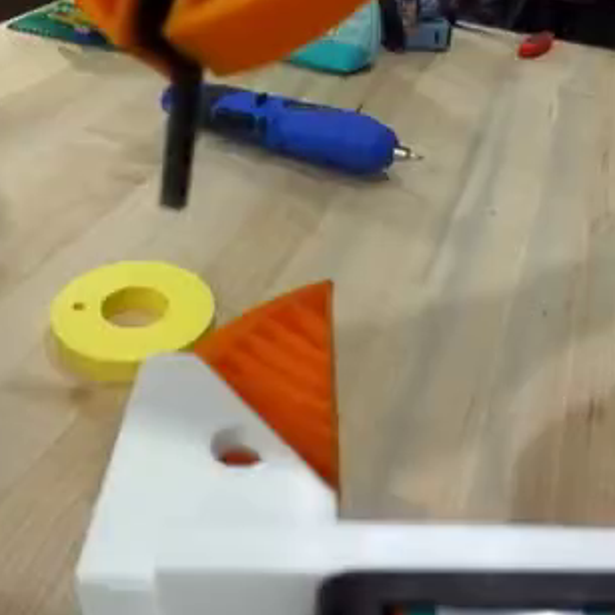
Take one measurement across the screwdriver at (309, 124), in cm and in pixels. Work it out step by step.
True size ≈ 4.5 cm
Edges: (301, 159), (315, 104)
Size in pixels = √((315 - 301)² + (159 - 104)²) = 57 px
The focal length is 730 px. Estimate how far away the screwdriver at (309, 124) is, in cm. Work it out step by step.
Depth = focal length × true size / size in pixels = 730 × 4.5 / 57 = 57.6 cm
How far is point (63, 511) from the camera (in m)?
0.320
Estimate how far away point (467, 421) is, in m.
0.384
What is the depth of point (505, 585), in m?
0.097
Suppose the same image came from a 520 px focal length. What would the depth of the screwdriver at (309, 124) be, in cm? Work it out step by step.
Depth = focal length × true size / size in pixels = 520 × 4.5 / 57 = 41.1 cm
